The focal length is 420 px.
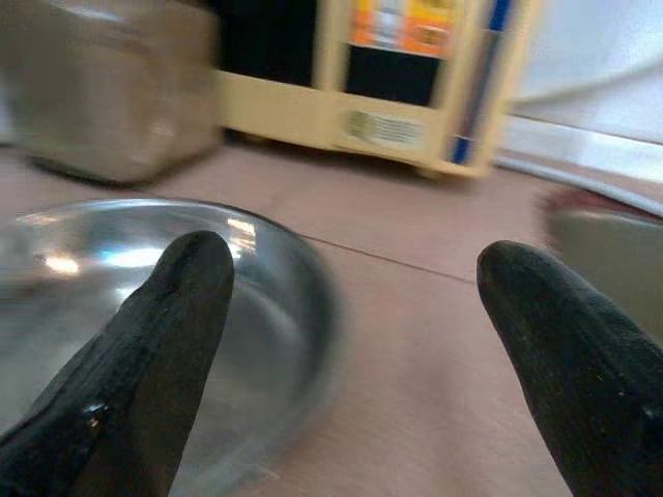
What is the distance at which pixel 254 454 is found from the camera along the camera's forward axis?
14.2 cm

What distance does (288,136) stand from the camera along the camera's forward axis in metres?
0.335

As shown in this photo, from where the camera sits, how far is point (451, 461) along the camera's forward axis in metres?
0.152

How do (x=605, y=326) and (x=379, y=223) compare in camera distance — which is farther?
(x=379, y=223)

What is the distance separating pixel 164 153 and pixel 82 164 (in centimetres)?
5.2

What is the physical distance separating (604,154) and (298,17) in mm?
343

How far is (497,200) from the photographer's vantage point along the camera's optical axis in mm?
341

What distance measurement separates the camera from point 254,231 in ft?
0.690

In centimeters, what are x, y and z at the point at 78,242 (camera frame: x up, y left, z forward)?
(0.3, 12.1, 19.8)

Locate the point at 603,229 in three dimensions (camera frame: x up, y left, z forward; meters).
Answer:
(0.018, -0.244, 0.376)

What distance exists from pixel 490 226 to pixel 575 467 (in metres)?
0.254

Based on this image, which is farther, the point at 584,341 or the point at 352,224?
the point at 352,224

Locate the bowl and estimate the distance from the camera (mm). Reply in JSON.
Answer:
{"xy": [94, 281], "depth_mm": 198}

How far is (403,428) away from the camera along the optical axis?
0.529ft

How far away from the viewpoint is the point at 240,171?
332 millimetres

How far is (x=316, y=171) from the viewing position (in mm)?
346

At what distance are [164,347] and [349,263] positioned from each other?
0.606 feet

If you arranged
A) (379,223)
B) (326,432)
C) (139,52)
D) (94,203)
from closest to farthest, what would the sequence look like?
(326,432) < (94,203) < (139,52) < (379,223)
